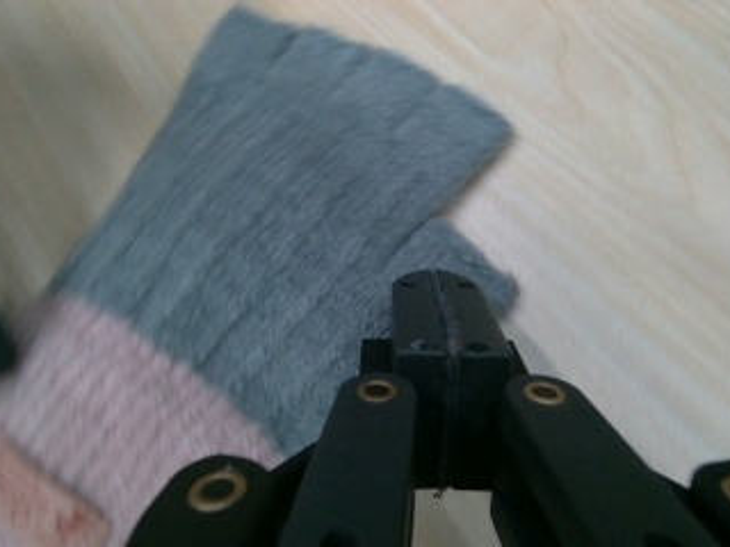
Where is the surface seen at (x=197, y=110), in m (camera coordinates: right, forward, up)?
(-0.049, 0.148, 0.048)

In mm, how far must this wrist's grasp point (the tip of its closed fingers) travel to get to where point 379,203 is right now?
25

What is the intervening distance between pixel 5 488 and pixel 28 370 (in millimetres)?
26

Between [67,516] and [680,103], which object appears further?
[680,103]

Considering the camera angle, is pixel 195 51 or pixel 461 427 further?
pixel 195 51

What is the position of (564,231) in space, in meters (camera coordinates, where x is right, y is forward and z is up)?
(0.052, 0.126, 0.011)

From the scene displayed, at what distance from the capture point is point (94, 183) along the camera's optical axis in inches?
5.71

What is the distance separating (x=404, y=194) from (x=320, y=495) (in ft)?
0.260

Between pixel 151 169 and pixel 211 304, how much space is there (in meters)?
0.054

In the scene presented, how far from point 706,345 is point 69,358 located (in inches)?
5.84

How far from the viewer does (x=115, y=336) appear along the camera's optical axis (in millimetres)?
100

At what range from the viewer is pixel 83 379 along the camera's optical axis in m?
0.105

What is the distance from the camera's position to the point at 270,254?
10.9 cm

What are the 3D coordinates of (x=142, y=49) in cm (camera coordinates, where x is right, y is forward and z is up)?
(-7.3, 16.4, 7.4)

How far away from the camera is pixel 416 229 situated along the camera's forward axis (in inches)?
4.40

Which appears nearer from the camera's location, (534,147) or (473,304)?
(473,304)

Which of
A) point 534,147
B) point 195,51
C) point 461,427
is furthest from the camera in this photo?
point 195,51

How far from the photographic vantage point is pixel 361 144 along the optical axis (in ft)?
0.422

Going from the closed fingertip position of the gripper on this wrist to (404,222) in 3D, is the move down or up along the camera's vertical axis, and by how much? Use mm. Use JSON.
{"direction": "up", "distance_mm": 18}

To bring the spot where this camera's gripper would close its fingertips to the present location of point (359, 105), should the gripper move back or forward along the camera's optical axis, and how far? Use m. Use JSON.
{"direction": "forward", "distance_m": 0.026}

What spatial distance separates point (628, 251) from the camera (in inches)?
4.83

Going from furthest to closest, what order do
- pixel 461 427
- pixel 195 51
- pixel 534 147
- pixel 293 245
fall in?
1. pixel 195 51
2. pixel 534 147
3. pixel 293 245
4. pixel 461 427

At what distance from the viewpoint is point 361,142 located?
0.129m

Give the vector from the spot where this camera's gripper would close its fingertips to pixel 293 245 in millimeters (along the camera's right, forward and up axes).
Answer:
(-29, -1, 13)

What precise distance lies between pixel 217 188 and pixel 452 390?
8.0cm

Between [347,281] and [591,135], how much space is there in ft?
0.277

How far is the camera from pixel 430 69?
0.150 metres
